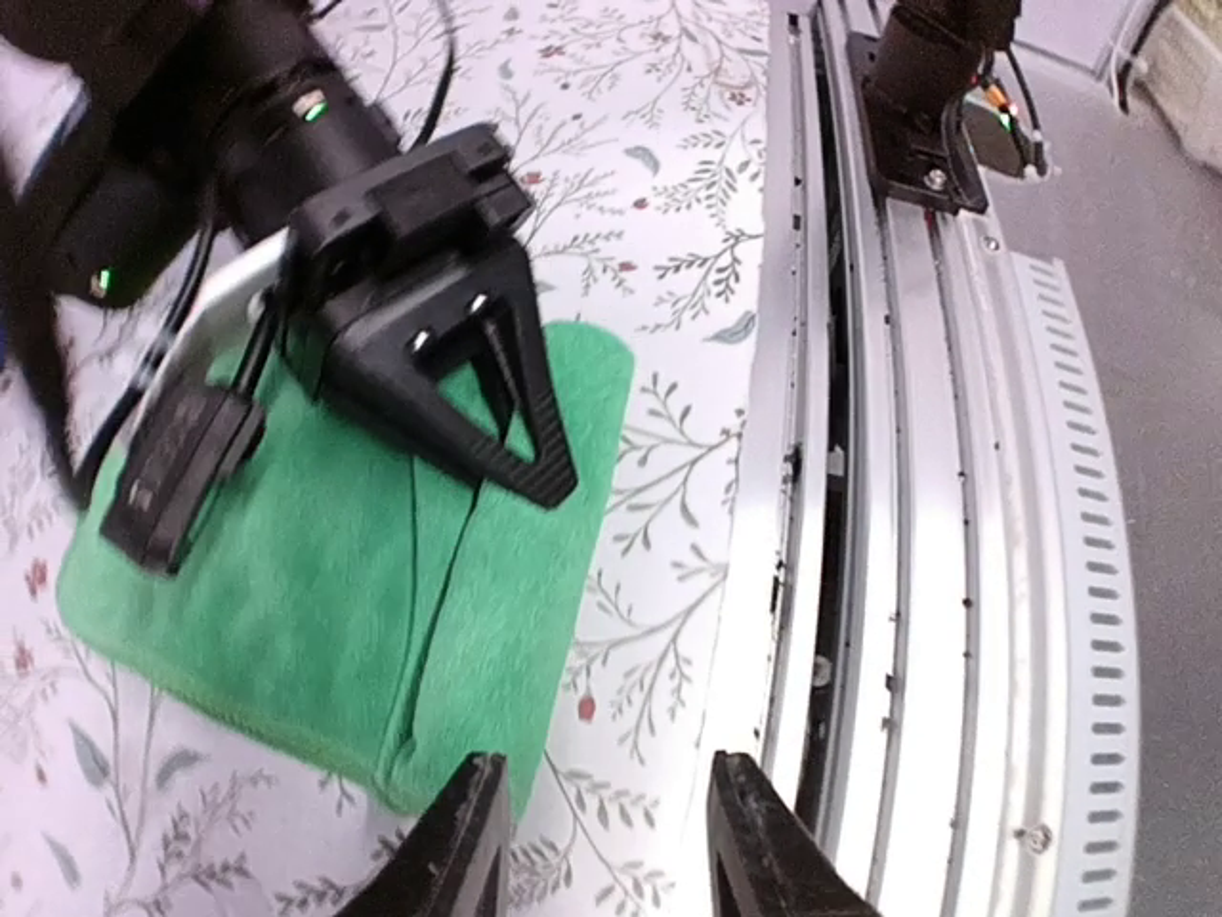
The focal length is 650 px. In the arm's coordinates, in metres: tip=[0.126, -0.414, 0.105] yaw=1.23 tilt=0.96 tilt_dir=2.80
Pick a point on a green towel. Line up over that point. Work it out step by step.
Green towel: at (312, 625)
Spot straight below the gripper: (606, 781)
Gap right in the picture: about -0.093 m
Gap up in the picture: about 0.041 m
Picture right, in the arm's axes = (cos(yaw), sin(yaw)) = (cos(1.23), sin(1.23)) = (0.334, 0.942)
Picture up, in the arm's axes = (-sin(yaw), cos(yaw)) = (-0.942, 0.334)
Move = gap right * picture right + gap up * picture up = -0.093 * (0.334, 0.942) + 0.041 * (-0.942, 0.334) = (-0.070, -0.074) m
Target = tip + move = (0.126, -0.414) + (-0.070, -0.074) = (0.056, -0.488) m
Distance to move = sqrt((-0.070)^2 + (-0.074)^2) = 0.102 m
Already lined up (within 0.02 m)? 0.102 >= 0.02, so no
